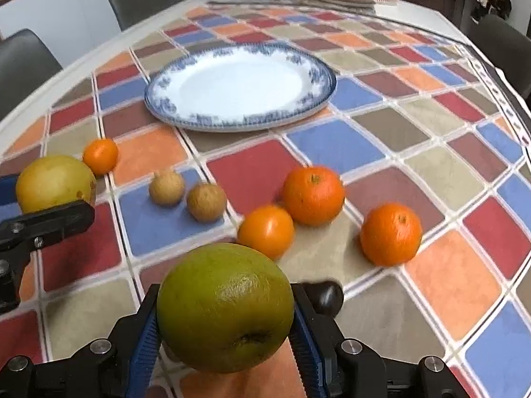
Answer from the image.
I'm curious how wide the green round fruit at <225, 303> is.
4.7 cm.
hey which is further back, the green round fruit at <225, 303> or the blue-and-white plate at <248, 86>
The blue-and-white plate.
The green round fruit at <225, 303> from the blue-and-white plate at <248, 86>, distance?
28.4 cm.
